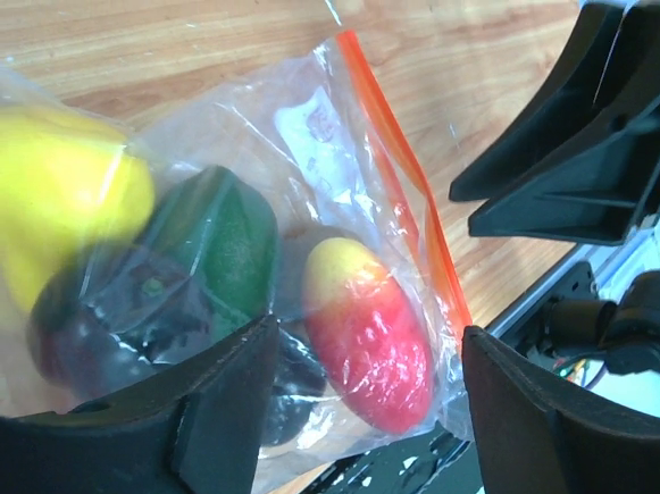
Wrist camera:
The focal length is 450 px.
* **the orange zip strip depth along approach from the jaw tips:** 6.5 inches
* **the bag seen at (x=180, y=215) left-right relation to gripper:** left
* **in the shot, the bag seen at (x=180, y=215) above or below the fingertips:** above
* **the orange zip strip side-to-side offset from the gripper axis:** 2.4 inches to the right
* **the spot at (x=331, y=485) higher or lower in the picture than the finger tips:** lower
